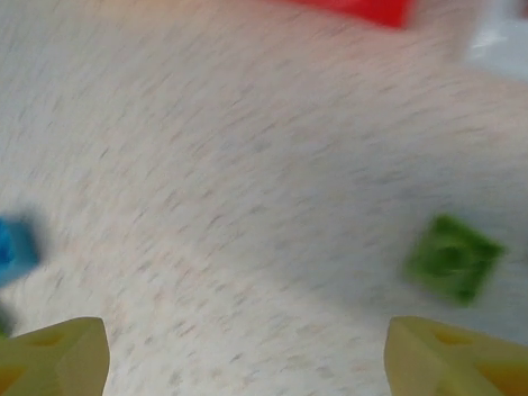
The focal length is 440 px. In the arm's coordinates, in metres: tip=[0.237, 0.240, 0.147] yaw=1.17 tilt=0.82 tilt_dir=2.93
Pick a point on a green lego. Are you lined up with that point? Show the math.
Green lego: pixel (453, 257)
Where the gripper would land, going straight down: (299, 335)
Offset right in the image ≈ 0.073 m
Offset up in the image ≈ 0.032 m
Image right, in the arm's axes = (cos(yaw), sin(yaw)) = (cos(1.17), sin(1.17)) = (0.390, 0.921)
Image up, in the arm's axes = (-sin(yaw), cos(yaw)) = (-0.921, 0.390)
Move = offset right × image right + offset up × image up = 0.073 × (0.390, 0.921) + 0.032 × (-0.921, 0.390) = (-0.001, 0.080) m
Goal = tip + move = (0.237, 0.240) + (-0.001, 0.080) = (0.236, 0.320) m
Length of the move = √((-0.001)² + 0.080²) = 0.080 m
Lined up (within 0.02 m)? 0.080 ≥ 0.02, so no
